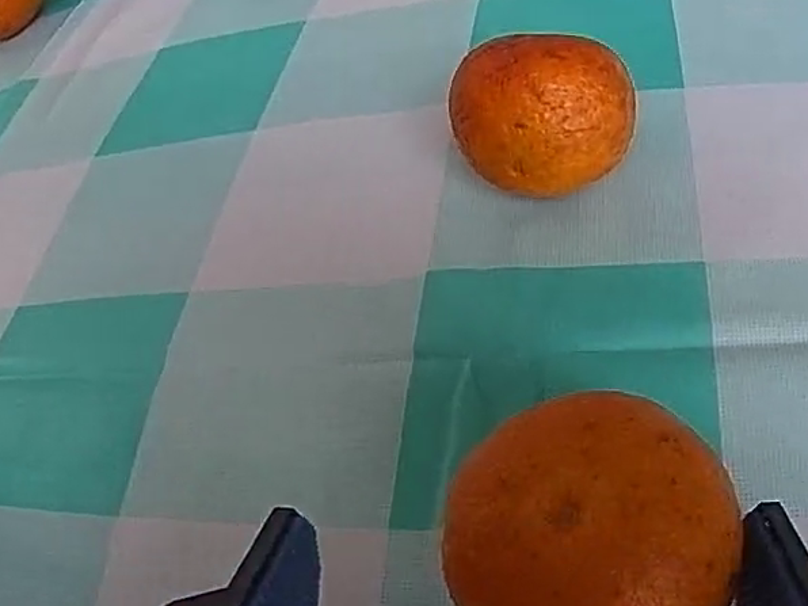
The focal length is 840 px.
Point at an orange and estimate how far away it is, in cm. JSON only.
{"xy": [591, 518], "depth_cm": 10.2}
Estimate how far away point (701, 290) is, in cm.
16.0
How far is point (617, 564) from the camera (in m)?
0.100
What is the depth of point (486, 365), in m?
0.157
